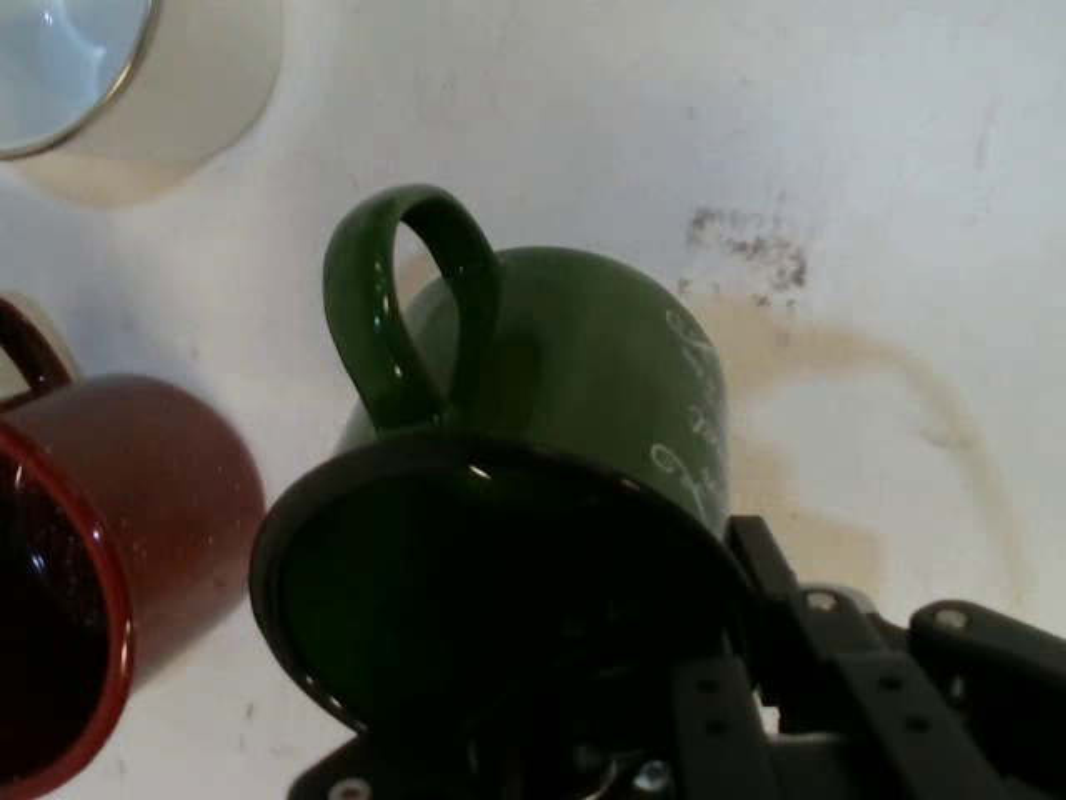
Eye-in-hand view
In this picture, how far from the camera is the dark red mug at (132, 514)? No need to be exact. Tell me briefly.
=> I'd estimate 242 mm.
